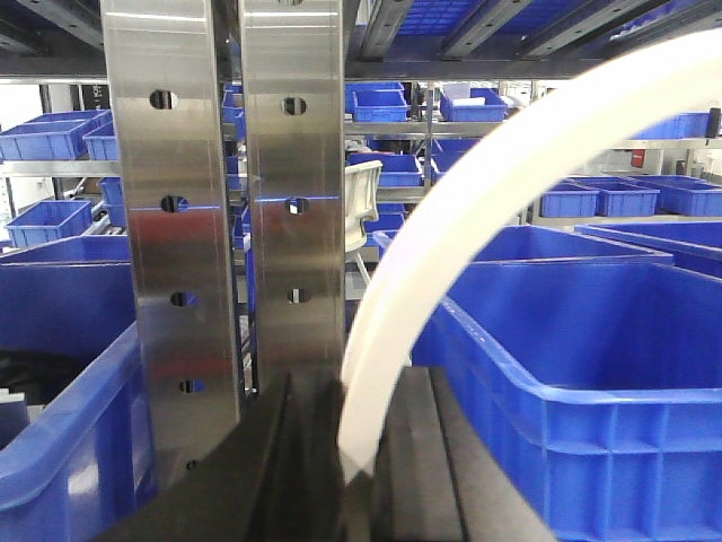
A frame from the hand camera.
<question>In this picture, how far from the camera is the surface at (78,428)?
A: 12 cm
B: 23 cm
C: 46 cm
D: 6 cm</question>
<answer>B</answer>
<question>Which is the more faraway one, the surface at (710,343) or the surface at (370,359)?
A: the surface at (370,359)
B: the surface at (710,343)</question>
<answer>B</answer>
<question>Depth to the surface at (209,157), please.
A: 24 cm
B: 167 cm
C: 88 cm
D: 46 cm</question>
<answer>A</answer>
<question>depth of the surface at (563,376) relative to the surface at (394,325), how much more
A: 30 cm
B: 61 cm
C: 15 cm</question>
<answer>B</answer>
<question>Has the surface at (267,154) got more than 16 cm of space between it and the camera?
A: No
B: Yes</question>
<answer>B</answer>
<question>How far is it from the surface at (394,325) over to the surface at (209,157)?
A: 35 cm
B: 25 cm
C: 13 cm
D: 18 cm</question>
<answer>D</answer>
